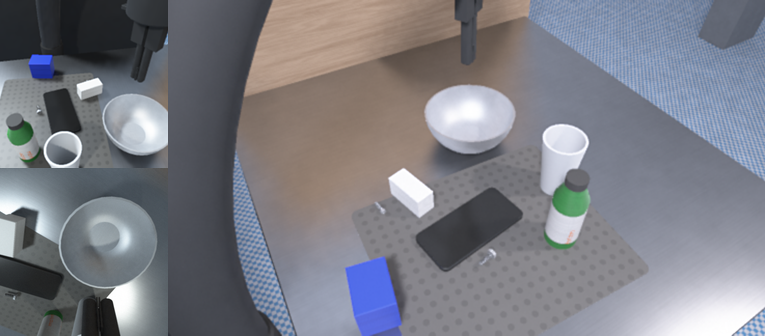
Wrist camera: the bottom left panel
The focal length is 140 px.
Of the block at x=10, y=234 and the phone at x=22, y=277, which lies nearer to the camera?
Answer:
block
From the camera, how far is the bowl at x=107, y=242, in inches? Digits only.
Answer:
11.2
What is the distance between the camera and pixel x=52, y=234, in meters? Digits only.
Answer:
0.286
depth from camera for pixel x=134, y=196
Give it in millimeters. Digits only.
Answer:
252
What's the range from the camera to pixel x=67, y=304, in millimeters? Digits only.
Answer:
358
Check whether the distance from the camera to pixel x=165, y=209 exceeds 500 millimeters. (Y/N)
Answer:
N.
